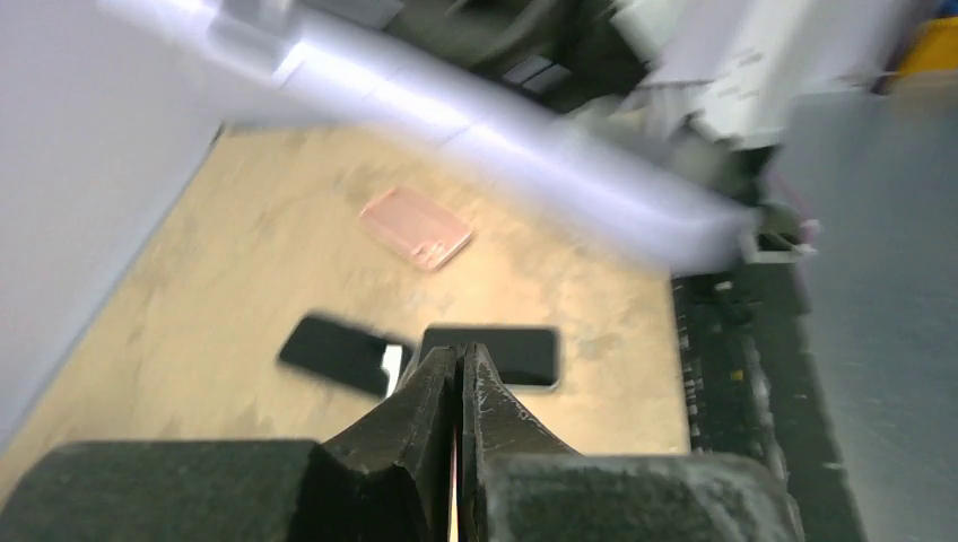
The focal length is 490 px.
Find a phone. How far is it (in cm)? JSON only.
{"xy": [333, 349], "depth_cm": 52.2}
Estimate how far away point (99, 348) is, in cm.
57.9
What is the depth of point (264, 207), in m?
0.698
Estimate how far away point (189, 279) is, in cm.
62.8
